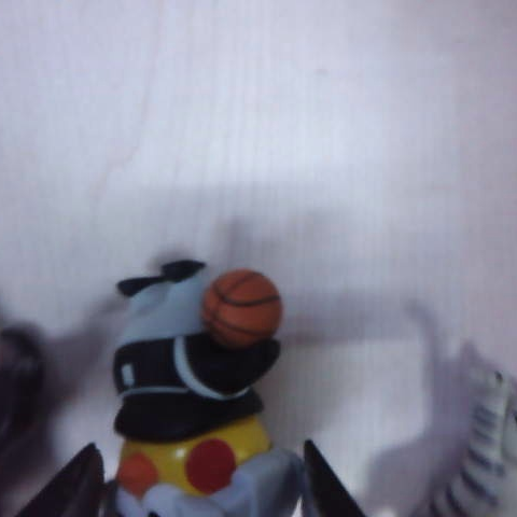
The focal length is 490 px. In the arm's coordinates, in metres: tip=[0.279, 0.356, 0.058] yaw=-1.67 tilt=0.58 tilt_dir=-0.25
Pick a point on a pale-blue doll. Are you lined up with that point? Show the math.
Pale-blue doll: at (193, 400)
Spot straight below the gripper: (204, 447)
Error right in the image ≈ -0.002 m
Error up in the image ≈ 0.011 m
Image right, in the arm's axes = (cos(yaw), sin(yaw)) = (cos(-1.67), sin(-1.67)) = (-0.099, -0.995)
Image up, in the arm's axes = (-sin(yaw), cos(yaw)) = (0.995, -0.099)
Move = error right × image right + error up × image up = -0.002 × (-0.099, -0.995) + 0.011 × (0.995, -0.099) = (0.011, 0.001) m
New position = tip + move = (0.279, 0.356) + (0.011, 0.001) = (0.290, 0.357) m
Length of the move = √(0.011² + 0.001²) = 0.011 m
Lined up (within 0.02 m)? 0.011 < 0.02, so yes
